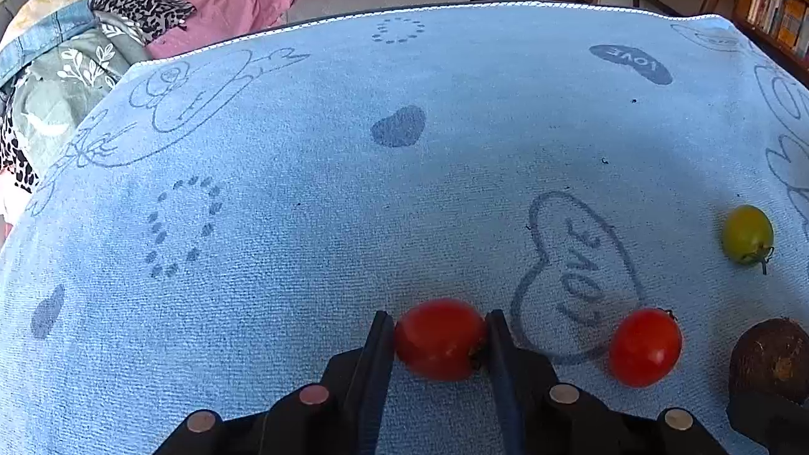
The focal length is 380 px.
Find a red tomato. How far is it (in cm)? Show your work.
Pixel: (440, 338)
Endpoints: (395, 339), (484, 339)
Apparent size = 484 − 395 = 89 px
Real size ≈ 2.7 cm
Depth = focal length × real size / apparent size = 380 × 2.7 / 89 = 11.5 cm
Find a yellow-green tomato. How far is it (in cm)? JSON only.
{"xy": [747, 234], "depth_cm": 13.4}
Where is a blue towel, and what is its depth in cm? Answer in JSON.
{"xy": [294, 212], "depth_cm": 16.8}
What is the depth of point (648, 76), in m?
0.26
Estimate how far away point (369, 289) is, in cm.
14.3
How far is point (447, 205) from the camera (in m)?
0.17
